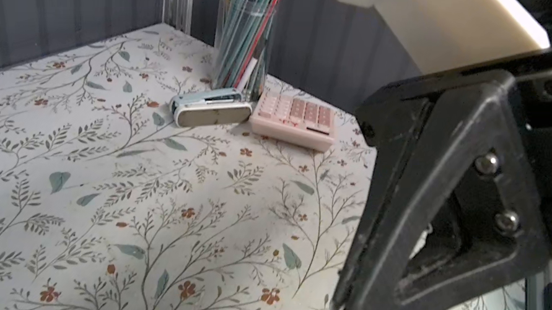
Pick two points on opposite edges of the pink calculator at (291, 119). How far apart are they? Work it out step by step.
True span: about 11.7 cm
Edges: (255, 109), (334, 132)
Apparent span = sqrt((334 - 255)^2 + (132 - 109)^2) = 82 px
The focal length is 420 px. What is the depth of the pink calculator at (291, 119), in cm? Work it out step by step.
Distance = focal length * true span / apparent span = 420 * 11.7 / 82 = 59.9 cm
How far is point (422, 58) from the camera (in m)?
0.17
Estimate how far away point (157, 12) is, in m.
0.81
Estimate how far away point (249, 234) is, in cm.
44.8
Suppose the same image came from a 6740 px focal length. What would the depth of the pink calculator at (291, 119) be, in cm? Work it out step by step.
Distance = focal length * true span / apparent span = 6740 * 11.7 / 82 = 961.7 cm
